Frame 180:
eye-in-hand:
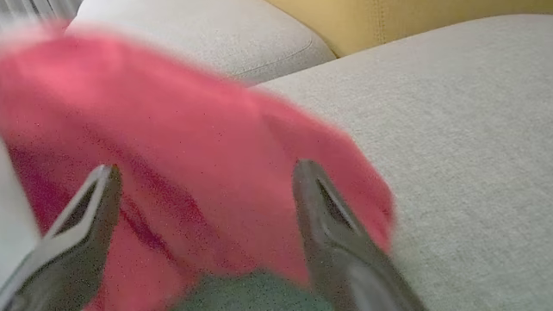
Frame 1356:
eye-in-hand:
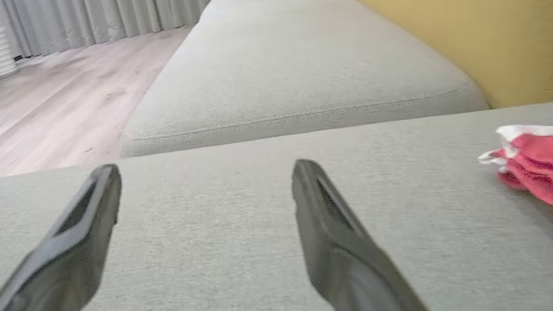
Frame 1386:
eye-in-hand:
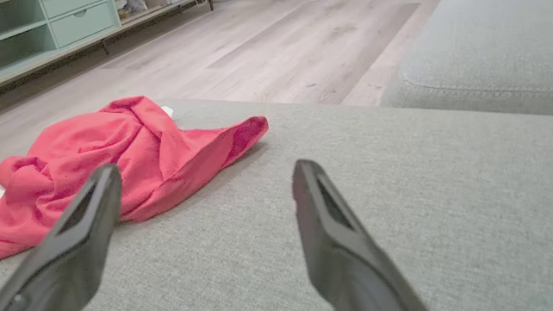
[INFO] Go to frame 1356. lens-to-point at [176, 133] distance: 24.6 inches
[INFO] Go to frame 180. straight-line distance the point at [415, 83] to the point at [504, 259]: 7.4 inches
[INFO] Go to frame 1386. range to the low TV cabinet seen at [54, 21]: 77.0 inches
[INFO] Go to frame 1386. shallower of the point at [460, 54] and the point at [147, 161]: the point at [147, 161]
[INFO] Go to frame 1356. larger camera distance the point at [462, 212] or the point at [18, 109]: the point at [18, 109]
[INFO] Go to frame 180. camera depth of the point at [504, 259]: 8.4 inches
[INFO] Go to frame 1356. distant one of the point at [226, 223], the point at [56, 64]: the point at [56, 64]
